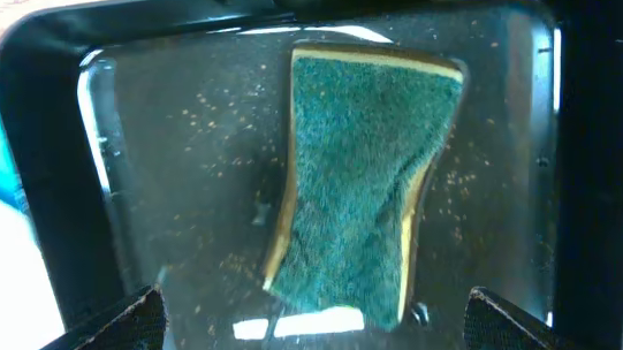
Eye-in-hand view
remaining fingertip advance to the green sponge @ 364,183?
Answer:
Something like 1.5 in.
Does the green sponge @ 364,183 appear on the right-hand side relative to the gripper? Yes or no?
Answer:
Yes.
